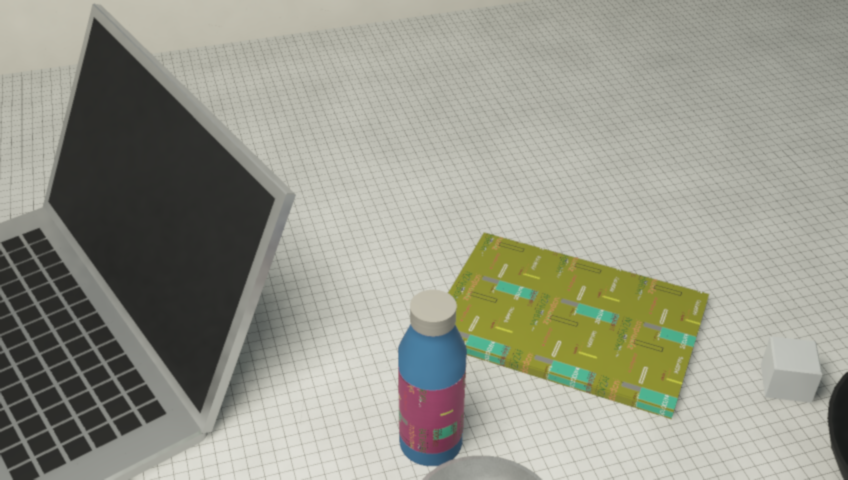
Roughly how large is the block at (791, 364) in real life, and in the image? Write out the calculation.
True size ≈ 4.5 cm
Opposite edges: (788, 399), (795, 339)
Apparent size = √((795 - 788)² + (399 - 339)²) = 60 px
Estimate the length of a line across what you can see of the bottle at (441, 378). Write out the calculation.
True size ≈ 4.5 cm
Opposite edges: (398, 378), (465, 378)
Apparent size = 465 - 398 = 67 px
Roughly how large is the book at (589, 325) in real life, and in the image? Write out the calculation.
True size ≈ 20.1 cm
Opposite edges: (453, 284), (690, 356)
Apparent size = √((690 - 453)² + (356 - 284)²) = 248 px
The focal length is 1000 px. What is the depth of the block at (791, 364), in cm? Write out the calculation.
Distance = focal length × true size / apparent size = 1000 × 4.5 / 60 = 75.0 cm
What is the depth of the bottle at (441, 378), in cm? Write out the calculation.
Distance = focal length × true size / apparent size = 1000 × 4.5 / 67 = 67.2 cm
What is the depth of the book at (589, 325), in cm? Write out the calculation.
Distance = focal length × true size / apparent size = 1000 × 20.1 / 248 = 81.0 cm
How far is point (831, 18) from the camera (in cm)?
123.3
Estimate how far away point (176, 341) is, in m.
0.75
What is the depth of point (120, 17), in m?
1.12
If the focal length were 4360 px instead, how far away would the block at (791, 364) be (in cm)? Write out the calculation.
Distance = focal length × true size / apparent size = 4360 × 4.5 / 60 = 327.0 cm
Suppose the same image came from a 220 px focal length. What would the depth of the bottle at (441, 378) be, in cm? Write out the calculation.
Distance = focal length × true size / apparent size = 220 × 4.5 / 67 = 14.8 cm
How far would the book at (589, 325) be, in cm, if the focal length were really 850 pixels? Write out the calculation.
Distance = focal length × true size / apparent size = 850 × 20.1 / 248 = 68.9 cm
